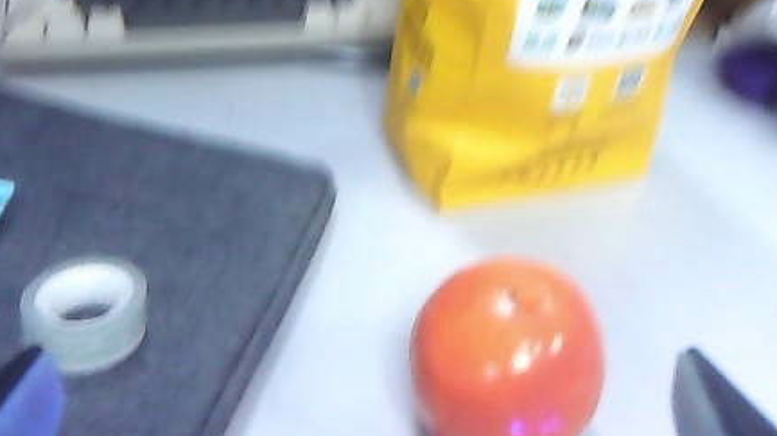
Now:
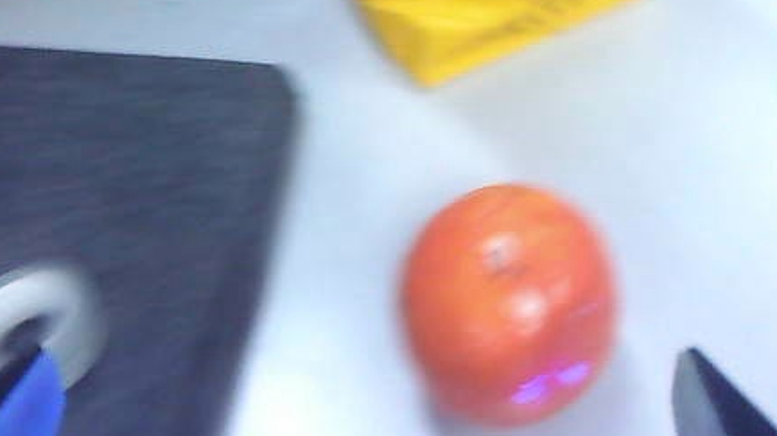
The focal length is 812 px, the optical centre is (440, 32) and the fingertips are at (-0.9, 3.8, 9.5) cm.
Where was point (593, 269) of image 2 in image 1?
[583, 331]
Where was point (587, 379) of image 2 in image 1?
out of view
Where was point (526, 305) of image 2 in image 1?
[526, 346]
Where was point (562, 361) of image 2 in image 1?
[548, 409]
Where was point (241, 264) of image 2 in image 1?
[272, 300]
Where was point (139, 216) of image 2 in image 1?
[191, 247]
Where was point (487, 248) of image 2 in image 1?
[499, 295]
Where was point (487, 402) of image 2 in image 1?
[479, 433]
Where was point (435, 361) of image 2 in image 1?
[438, 390]
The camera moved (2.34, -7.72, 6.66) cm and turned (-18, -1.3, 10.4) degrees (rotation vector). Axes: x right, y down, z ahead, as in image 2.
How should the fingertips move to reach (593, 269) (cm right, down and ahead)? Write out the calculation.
In image 1: (583, 331)
Lens distortion: small
With the camera's turn undone = (583, 331) rotated by (18, 1.3, -10.4) degrees = (620, 35)
Disparity in y = 35 − 269 = -234 px
Pixels from centre = 35 − 32 = 3 px
Depth = (focal length × move down − pixels from centre × move ahead) ÷ disparity = (812 × (-7.72) − 3 × 6.66) ÷ (-234) = (-6268.64 − 19.98) ÷ (-234) = -6288.62 ÷ (-234) = 26.9 cm
Right of the camera = (x − centre x) × depth ÷ focal length = (593 − 440) × 26.9 ÷ 812 = 5.1 cm
Down from the camera = (y − centre y) × depth ÷ focal length = (269 − 32) × 26.9 ÷ 812 = 7.9 cm
From the fingertips = (right, down, depth) − fingertips = (5.1, 7.9, 26.9) − (-0.9, 3.8, 9.5) = (6.0, 4.1, 17.4) cm
Between the fingers? no
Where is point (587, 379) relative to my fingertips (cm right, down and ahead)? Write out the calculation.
In image 1: out of view, so can't triangulate
Depth by eye ≈ 27.1 cm
Right of the camera = (x − centre x) × depth ÷ focal length = (587 − 440) × 27.1 ÷ 812 = 4.9 cm
Down from the camera = (y − centre y) × depth ÷ focal length = (379 − 32) × 27.1 ÷ 812 = 11.6 cm
From the fingertips = (right, down, depth) − fingertips = (4.9, 11.6, 27.1) − (-0.9, 3.8, 9.5) = (5.8, 7.8, 17.6) cm
Between the fingers? no
